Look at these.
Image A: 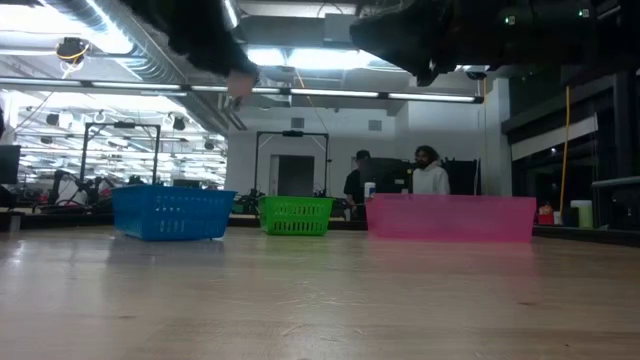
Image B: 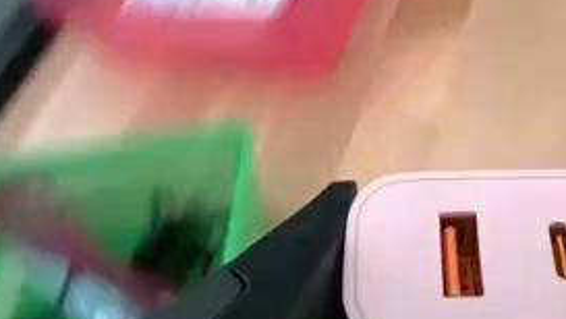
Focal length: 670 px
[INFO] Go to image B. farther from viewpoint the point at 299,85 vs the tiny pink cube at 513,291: the point at 299,85
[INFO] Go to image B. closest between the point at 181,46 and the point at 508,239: the point at 508,239
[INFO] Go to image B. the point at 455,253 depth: 8.3 cm
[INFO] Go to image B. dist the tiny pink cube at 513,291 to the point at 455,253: 0.9 cm
